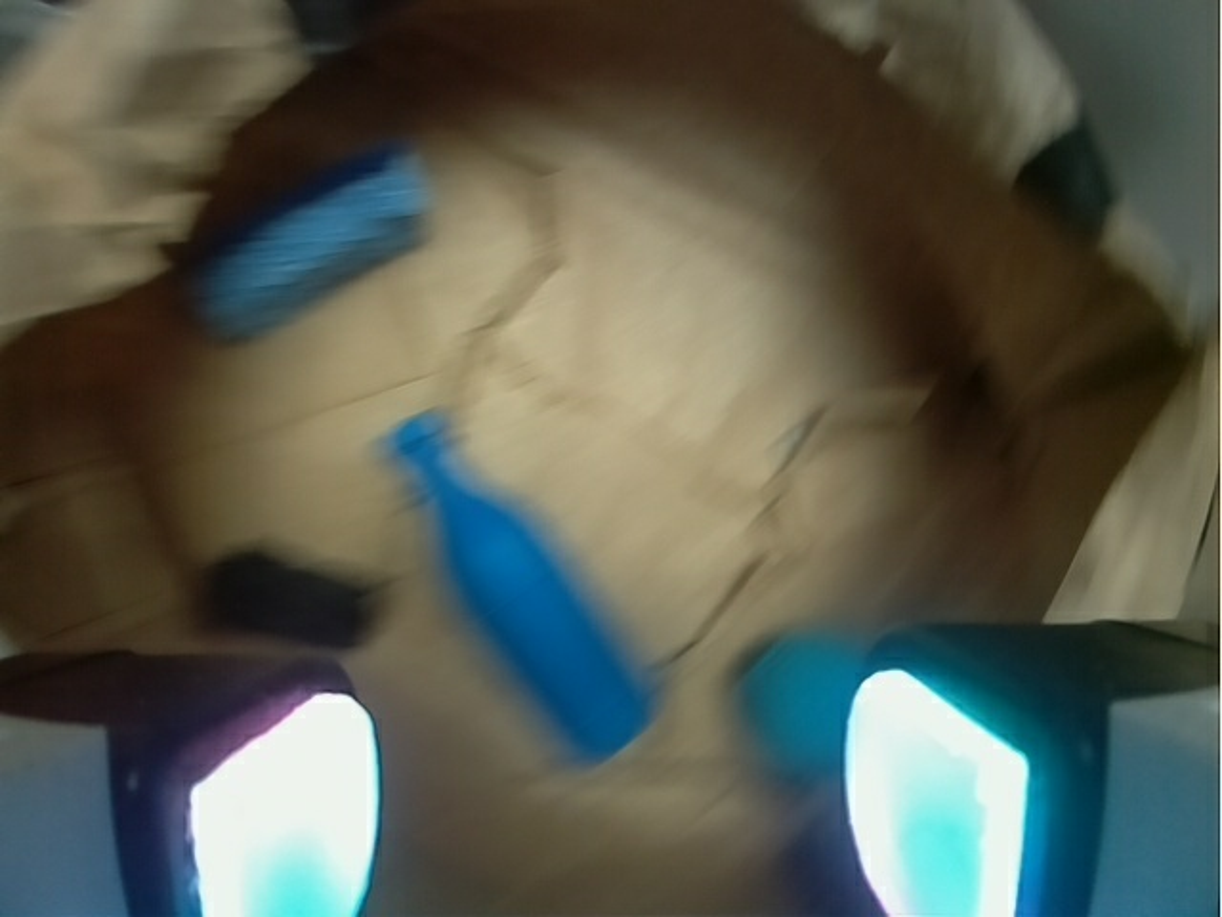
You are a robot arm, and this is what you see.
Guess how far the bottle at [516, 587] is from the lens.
0.169 m
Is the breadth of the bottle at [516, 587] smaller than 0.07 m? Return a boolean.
true
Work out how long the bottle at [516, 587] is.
0.107 m
